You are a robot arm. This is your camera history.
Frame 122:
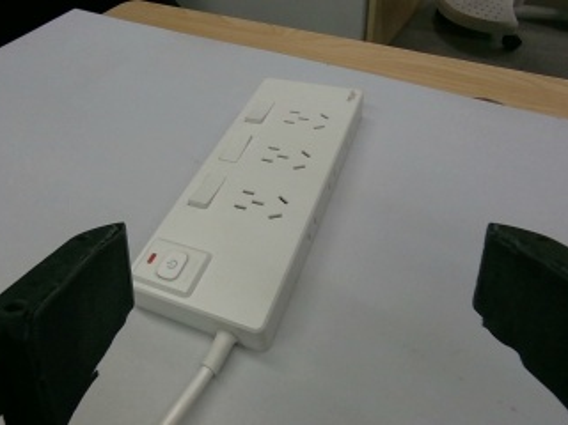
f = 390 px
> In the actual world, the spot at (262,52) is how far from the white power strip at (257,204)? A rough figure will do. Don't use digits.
Two hundred forty-two millimetres
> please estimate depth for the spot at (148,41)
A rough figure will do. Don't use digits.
Four hundred fifty-one millimetres
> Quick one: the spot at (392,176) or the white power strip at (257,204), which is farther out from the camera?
The spot at (392,176)
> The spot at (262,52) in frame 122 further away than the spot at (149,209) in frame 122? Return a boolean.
True
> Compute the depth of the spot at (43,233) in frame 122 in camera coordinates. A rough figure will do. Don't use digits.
Two hundred sixty-five millimetres
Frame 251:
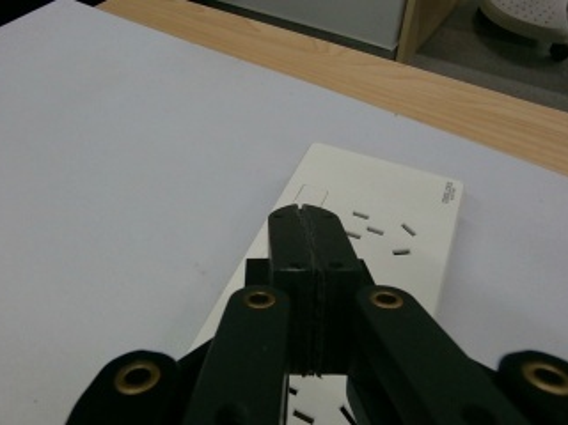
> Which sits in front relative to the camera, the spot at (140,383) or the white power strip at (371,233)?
The spot at (140,383)
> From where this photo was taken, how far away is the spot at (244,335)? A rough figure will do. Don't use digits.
Sixty-two millimetres
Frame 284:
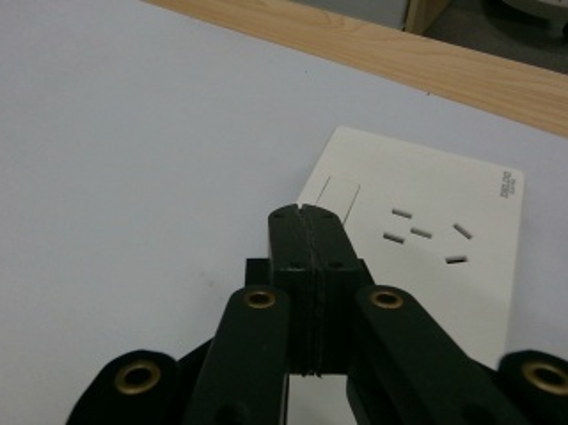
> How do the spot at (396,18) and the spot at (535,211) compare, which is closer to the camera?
The spot at (535,211)
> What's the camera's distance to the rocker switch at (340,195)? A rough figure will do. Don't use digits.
One hundred sixty-three millimetres
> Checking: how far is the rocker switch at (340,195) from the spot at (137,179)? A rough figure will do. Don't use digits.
One hundred twelve millimetres
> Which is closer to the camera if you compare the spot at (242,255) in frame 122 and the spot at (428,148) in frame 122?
The spot at (242,255) in frame 122
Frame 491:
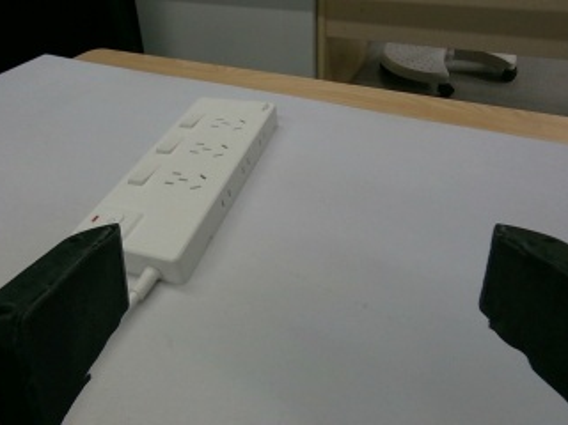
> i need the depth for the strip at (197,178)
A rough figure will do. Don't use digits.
Three hundred millimetres
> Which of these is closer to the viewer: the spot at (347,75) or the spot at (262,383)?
The spot at (262,383)
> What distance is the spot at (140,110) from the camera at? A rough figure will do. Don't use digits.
Four hundred forty-four millimetres
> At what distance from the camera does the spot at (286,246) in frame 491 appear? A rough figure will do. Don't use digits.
Two hundred seventy-six millimetres
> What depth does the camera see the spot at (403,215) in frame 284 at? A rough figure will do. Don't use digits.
One hundred fifty-six millimetres
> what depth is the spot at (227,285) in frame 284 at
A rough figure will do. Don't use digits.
One hundred sixty-seven millimetres
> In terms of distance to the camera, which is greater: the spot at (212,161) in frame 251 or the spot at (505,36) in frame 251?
The spot at (505,36) in frame 251
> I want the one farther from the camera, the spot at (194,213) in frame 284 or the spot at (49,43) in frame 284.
The spot at (49,43) in frame 284
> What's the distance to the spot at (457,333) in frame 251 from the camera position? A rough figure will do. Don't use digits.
One hundred seventy-nine millimetres
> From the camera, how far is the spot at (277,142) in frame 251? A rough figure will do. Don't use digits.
Two hundred sixty-two millimetres
